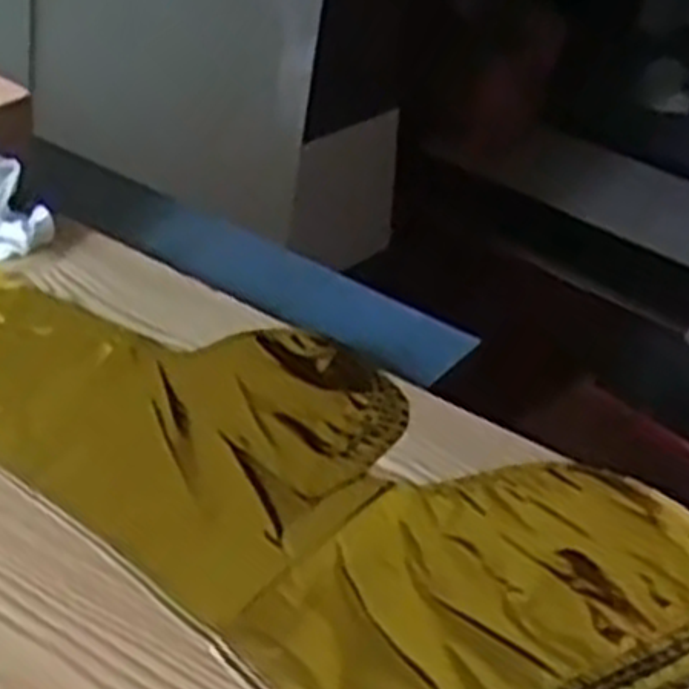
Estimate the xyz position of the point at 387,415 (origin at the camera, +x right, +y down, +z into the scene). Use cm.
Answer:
(2.1, 3.5, 59.8)

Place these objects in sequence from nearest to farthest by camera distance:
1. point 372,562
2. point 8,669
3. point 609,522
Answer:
1. point 8,669
2. point 372,562
3. point 609,522

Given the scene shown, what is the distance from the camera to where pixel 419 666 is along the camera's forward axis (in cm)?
45.0

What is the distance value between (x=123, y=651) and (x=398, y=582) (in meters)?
0.111

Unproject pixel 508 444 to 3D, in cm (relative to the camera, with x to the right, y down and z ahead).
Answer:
(8.1, 4.9, 60.0)

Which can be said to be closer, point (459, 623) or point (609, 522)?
point (459, 623)

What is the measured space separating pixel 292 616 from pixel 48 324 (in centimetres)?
23.1

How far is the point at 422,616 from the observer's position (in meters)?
0.469

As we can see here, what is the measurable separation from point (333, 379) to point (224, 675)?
20.5cm

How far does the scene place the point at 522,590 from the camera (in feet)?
1.618

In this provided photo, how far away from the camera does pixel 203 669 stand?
1.449ft

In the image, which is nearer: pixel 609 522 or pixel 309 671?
pixel 309 671

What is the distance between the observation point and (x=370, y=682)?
43.9cm

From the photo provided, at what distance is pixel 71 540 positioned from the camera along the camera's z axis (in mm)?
487

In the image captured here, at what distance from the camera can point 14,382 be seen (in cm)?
56.3

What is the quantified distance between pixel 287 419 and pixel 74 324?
12.6 centimetres

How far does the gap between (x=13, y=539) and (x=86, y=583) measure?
0.039 metres

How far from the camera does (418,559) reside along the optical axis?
49.4 centimetres

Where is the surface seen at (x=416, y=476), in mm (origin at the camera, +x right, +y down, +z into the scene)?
(33, 62, 564)

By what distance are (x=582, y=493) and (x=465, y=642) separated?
125 millimetres

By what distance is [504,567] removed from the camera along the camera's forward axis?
1.651 feet

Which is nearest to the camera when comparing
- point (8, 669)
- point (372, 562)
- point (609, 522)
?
point (8, 669)
